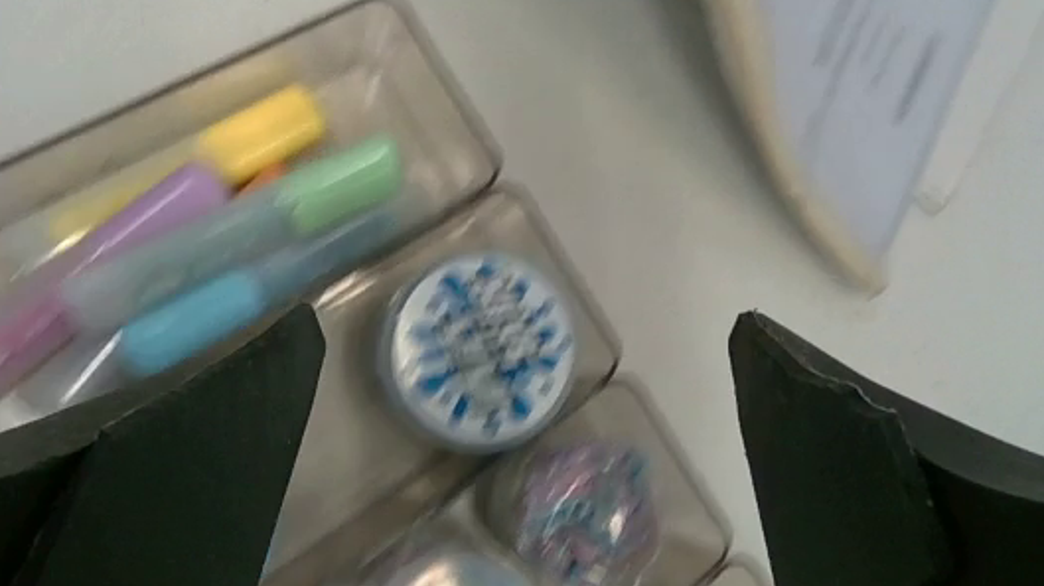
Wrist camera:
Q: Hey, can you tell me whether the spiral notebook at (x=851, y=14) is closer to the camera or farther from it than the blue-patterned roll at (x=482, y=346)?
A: farther
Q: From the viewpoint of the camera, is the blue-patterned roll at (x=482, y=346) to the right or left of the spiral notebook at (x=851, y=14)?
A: left
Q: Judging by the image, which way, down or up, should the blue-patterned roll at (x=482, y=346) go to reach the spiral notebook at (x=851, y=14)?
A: up
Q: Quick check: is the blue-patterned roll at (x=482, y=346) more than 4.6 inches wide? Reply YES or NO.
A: NO
